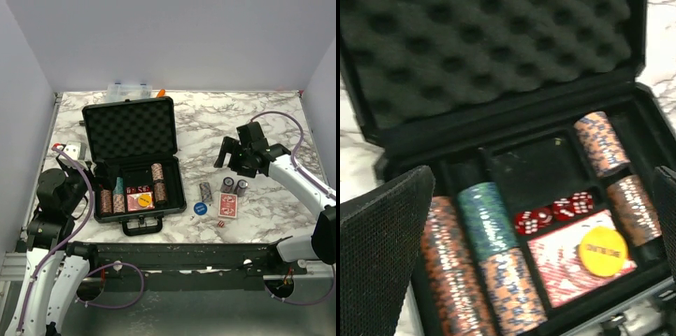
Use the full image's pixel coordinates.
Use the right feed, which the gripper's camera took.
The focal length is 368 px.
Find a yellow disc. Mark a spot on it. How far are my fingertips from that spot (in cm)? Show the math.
Where the fingertips would meet: at (541, 174), depth ≈ 14.9 cm
Yellow disc: at (603, 251), depth ≈ 35.6 cm
Ahead = object depth − fingertip depth = 35.6 − 14.9 = 20.7 cm
Right of the fingertips ≈ 5.0 cm
Down from the fingertips ≈ 10.1 cm
Total distance = √(ahead² + right² + down²) = √(20.7² + 5.0² + 10.1²) = 23.6 cm
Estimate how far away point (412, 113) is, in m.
0.360
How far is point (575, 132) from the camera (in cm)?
42.8
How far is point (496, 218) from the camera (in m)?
0.346
